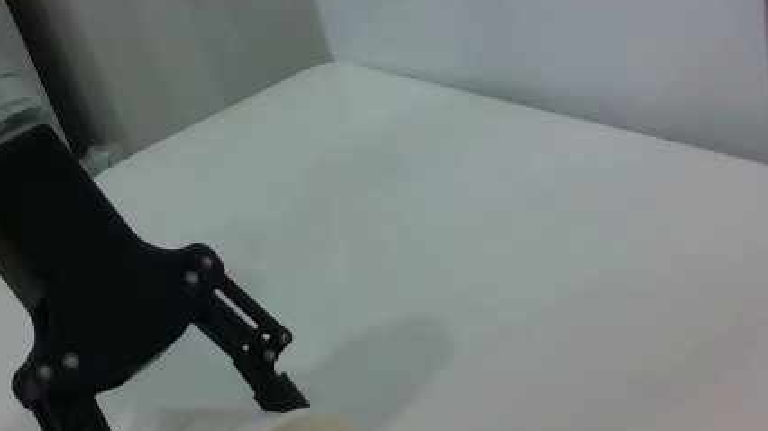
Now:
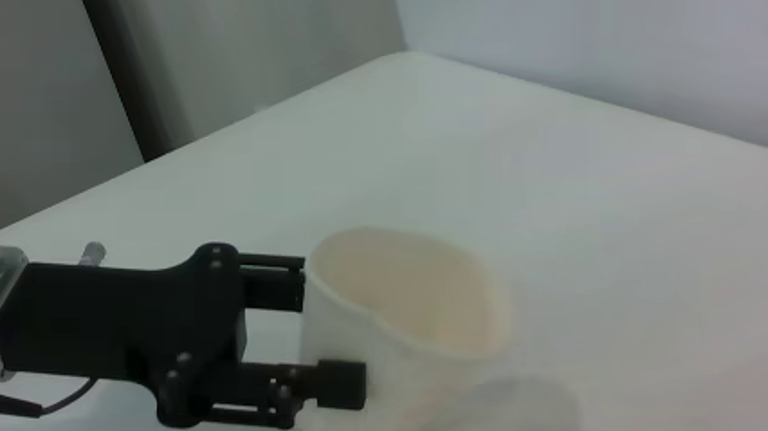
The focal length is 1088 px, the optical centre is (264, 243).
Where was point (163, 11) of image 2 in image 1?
[93, 34]
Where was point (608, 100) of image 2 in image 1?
[520, 100]
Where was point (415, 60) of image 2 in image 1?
[338, 69]
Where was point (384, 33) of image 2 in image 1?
[309, 47]
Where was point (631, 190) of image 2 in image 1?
[543, 185]
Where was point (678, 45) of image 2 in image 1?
[581, 44]
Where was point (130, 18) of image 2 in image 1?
[62, 42]
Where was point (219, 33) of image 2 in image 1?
[150, 53]
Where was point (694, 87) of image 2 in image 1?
[599, 84]
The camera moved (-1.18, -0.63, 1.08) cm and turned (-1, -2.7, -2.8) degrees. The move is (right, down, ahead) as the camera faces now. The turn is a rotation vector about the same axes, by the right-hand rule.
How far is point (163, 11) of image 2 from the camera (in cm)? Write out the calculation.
Match in image 1: (93, 34)
Lens distortion: small
With the camera's turn undone = (93, 34) rotated by (1, 2.7, 2.8) degrees = (155, 9)
Disparity in x = 155 - 163 = -8 px, too small to triangulate
Depth by eye ≈ 200.7 cm
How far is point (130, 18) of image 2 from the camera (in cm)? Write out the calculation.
Match in image 1: (62, 42)
Lens distortion: small
With the camera's turn undone = (62, 42) rotated by (1, 2.7, 2.8) degrees = (124, 16)
Disparity in x = 124 - 130 = -6 px, too small to triangulate
Depth by eye ≈ 221.0 cm
